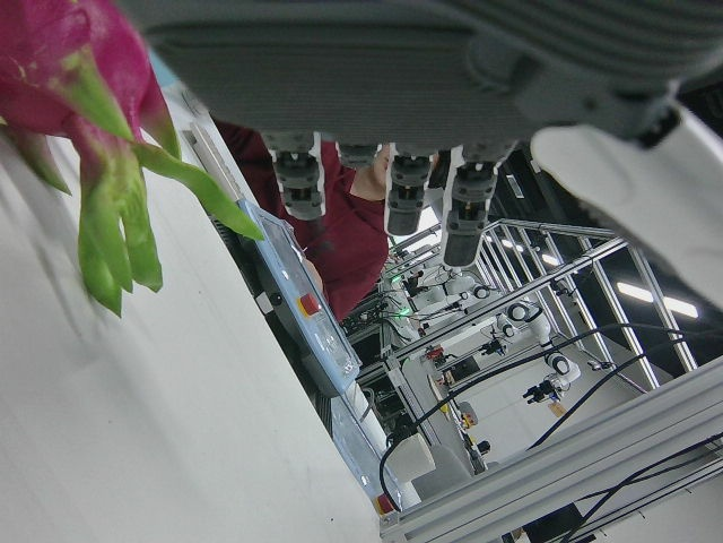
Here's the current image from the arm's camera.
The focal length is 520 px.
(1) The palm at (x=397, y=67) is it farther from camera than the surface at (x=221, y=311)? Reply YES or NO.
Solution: NO
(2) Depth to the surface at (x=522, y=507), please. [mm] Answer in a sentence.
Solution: The distance from the camera to the surface at (x=522, y=507) is 561 mm.
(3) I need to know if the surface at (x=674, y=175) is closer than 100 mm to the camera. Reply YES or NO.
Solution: YES
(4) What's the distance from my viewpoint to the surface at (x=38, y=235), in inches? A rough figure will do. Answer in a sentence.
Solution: Along the camera's viewing axis, the surface at (x=38, y=235) is 11 in out.
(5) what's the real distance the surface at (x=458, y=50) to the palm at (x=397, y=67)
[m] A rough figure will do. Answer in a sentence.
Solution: A string stretched from the surface at (x=458, y=50) to the palm at (x=397, y=67) would measure 0.01 m.
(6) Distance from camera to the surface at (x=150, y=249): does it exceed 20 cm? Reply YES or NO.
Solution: YES
